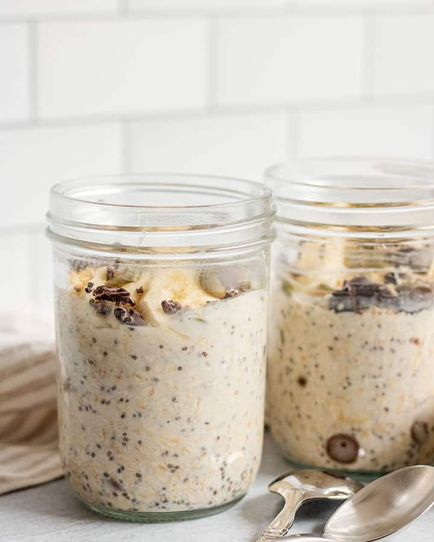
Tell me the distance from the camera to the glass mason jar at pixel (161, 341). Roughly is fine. 49 cm
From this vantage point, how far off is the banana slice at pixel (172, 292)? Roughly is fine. 49 cm
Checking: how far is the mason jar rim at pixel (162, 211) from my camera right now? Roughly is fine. 49 cm
